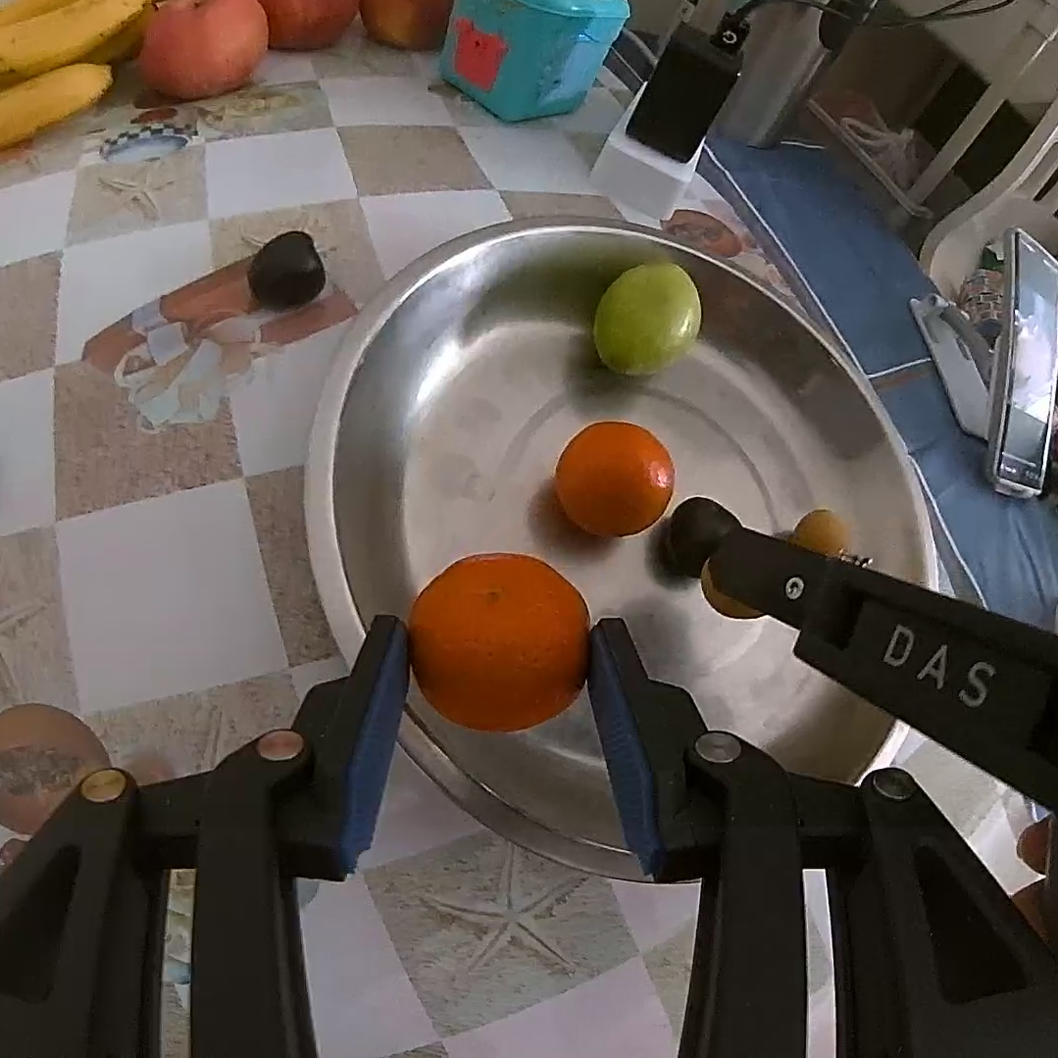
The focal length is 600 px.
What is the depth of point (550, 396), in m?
0.221
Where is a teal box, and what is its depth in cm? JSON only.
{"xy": [531, 28], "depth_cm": 24.6}
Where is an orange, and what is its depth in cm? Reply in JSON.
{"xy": [499, 630], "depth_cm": 11.3}
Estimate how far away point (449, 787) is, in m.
0.125
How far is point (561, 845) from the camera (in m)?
0.124
